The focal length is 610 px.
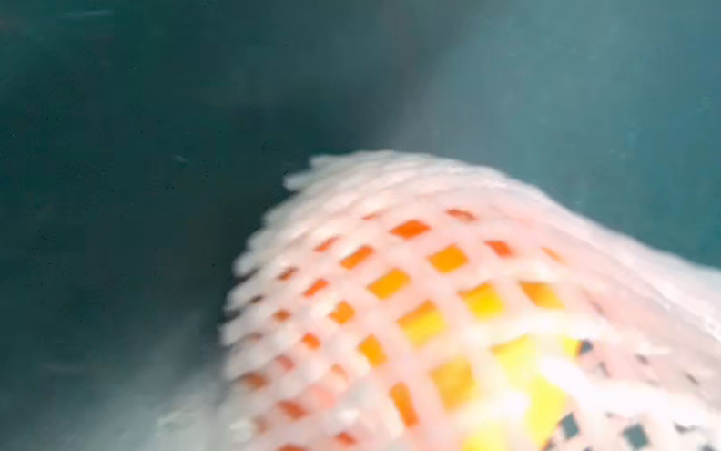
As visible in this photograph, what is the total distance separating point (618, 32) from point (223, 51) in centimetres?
13.0

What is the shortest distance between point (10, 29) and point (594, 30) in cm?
15.5

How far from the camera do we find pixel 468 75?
0.173m

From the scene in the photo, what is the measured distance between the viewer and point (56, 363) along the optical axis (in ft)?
0.471

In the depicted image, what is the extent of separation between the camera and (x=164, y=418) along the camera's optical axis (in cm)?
15.3

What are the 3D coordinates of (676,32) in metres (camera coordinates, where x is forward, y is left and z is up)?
(0.206, -0.119, 0.068)

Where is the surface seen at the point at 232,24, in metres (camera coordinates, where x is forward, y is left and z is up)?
(0.148, 0.027, 0.044)

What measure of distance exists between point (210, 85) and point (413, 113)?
5.1 centimetres

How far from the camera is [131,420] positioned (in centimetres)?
15.0

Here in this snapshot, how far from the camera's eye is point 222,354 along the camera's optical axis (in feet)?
0.509

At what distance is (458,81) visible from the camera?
0.564 feet

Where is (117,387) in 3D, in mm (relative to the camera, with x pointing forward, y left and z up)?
(148, 47, -30)

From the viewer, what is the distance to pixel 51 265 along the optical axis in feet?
0.464

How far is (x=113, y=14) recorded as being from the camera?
140mm

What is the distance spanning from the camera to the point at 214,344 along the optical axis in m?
0.154
